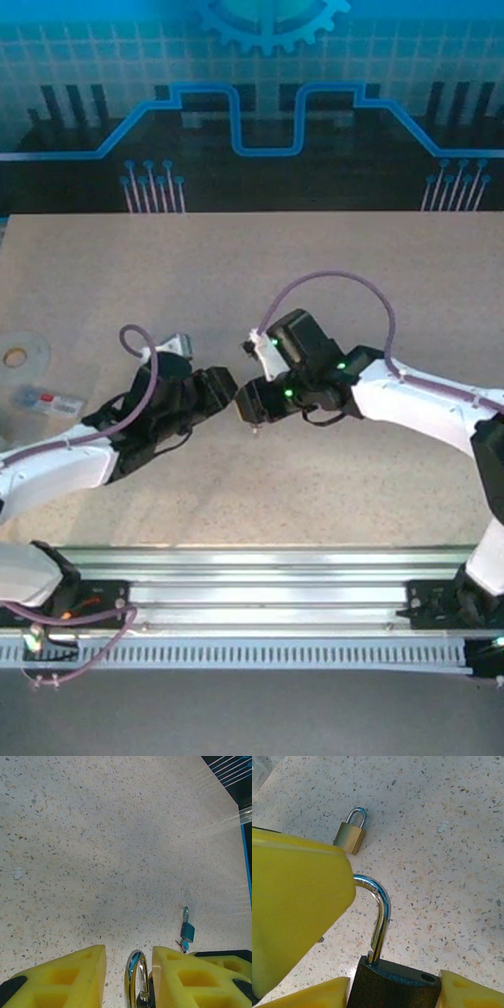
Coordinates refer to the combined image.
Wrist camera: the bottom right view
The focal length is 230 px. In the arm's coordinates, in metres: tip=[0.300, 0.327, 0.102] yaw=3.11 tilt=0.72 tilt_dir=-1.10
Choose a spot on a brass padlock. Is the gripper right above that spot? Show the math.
Brass padlock: pixel (351, 832)
Going straight down, the gripper lands at: (392, 986)
Gap right in the image ≈ -0.070 m
Gap up in the image ≈ 0.114 m
Image right, in the arm's axes = (cos(yaw), sin(yaw)) = (cos(3.11), sin(3.11)) = (-1.000, 0.032)
Image up, in the arm's axes = (-sin(yaw), cos(yaw)) = (-0.032, -1.000)
Move = gap right × image right + gap up × image up = -0.070 × (-1.000, 0.032) + 0.114 × (-0.032, -1.000) = (0.066, -0.116) m
New position = tip + move = (0.300, 0.327) + (0.066, -0.116) = (0.366, 0.211) m
Distance to move = √(0.066² + (-0.116)²) = 0.133 m
Lined up (within 0.02 m)? 0.133 ≥ 0.02, so no
